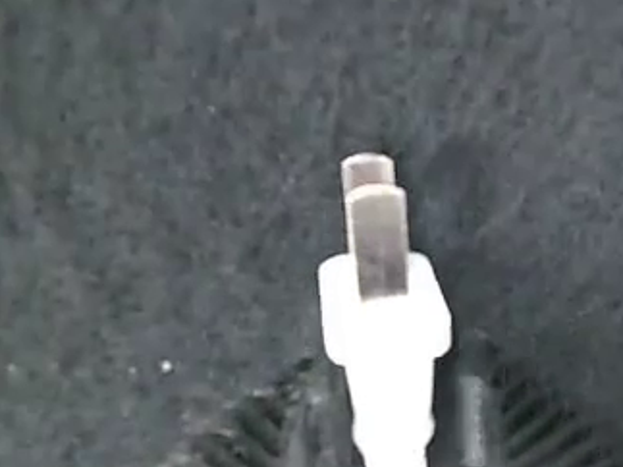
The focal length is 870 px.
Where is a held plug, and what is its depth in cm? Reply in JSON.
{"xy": [382, 325], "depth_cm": 10.4}
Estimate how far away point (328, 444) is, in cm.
12.4
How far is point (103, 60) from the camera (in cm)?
10.9
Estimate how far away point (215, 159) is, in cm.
11.3
